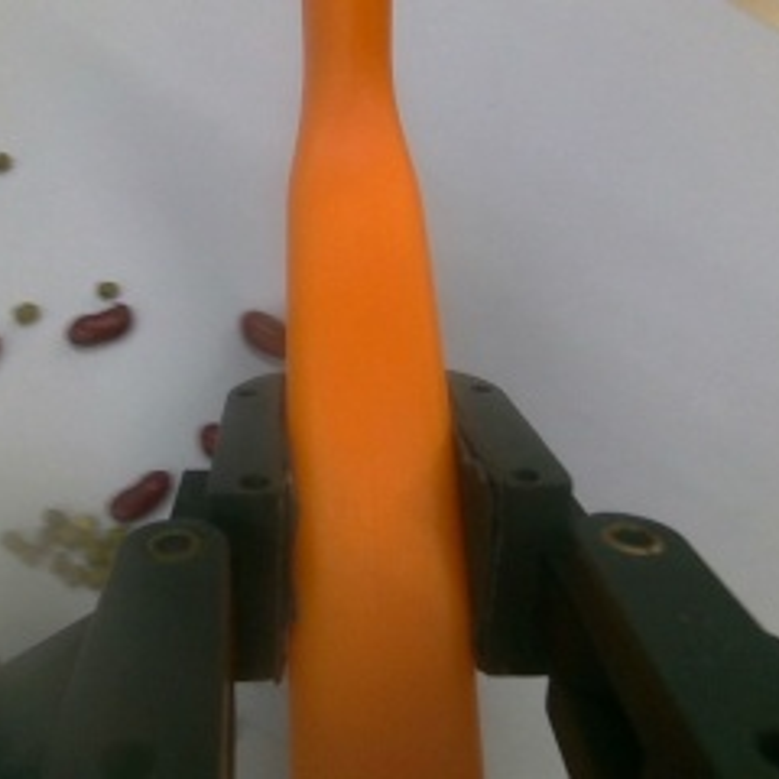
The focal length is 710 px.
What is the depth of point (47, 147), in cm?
18.9
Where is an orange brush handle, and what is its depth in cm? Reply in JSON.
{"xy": [384, 692], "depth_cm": 7.4}
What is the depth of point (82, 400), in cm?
16.1
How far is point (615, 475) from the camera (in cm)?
16.5
